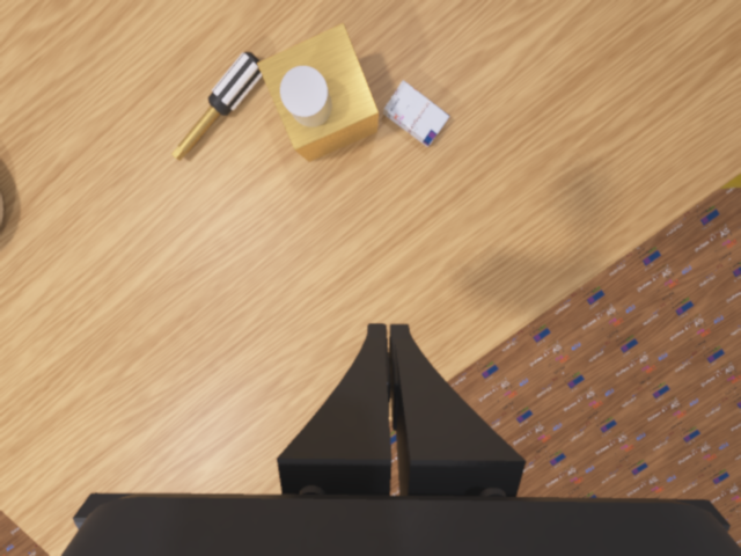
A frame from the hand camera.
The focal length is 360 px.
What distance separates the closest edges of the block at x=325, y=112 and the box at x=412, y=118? 11mm
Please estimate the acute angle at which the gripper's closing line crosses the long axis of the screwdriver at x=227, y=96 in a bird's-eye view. 47°
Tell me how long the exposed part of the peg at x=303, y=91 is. 30mm
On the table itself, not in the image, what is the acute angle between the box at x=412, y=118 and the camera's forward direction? 56°
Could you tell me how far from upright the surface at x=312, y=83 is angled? 90°
